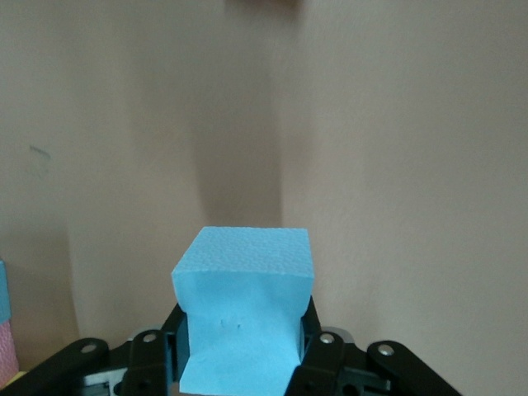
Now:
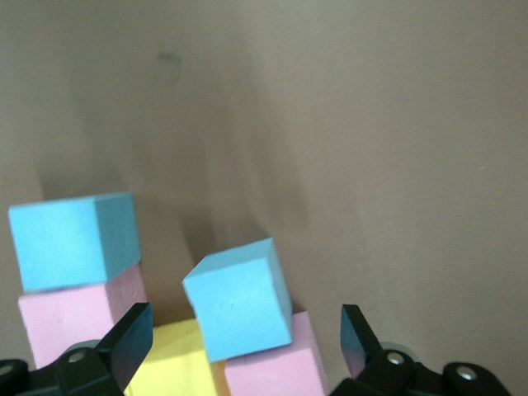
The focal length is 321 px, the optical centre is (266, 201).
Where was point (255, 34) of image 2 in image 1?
[115, 146]
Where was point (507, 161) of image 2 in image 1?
[321, 291]
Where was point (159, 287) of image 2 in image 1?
[26, 342]
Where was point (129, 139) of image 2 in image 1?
[3, 217]
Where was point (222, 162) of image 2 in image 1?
[82, 251]
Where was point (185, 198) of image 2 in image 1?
[50, 274]
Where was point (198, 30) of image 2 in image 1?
[65, 133]
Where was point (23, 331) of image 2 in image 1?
out of view
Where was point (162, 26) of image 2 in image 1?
[34, 124]
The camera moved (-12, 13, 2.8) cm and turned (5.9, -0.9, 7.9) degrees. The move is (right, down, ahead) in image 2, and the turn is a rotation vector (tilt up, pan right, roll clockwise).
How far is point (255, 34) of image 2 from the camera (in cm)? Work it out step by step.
In image 1: (115, 146)
Lens distortion: small
With the camera's turn undone = (115, 146) rotated by (-5.9, 0.9, -7.9) degrees = (119, 200)
Disparity in y = 200 - 34 = 166 px
Pixels from centre = 200 - 201 = -1 px
Depth = (focal length × move down - pixels from centre × move ahead) / disparity = (321 × 13 - (-1) × 2.8) / 166 = (4173 - (-2.8)) / 166 = 4175.8 / 166 = 25.2 cm
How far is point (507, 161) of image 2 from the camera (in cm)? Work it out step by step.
In image 1: (321, 291)
Lens distortion: small
With the camera's turn undone = (321, 291) rotated by (-5.9, 0.9, -7.9) degrees = (343, 319)
Disparity in x = 343 - 507 = -164 px
Pixels from centre = 343 - 266 = 77 px
Depth = (focal length × move right - pixels from centre × move ahead) / disparity = (321 × (-12) - 77 × 2.8) / (-164) = (-3852 - 215.6) / (-164) = -4067.6 / (-164) = 24.8 cm
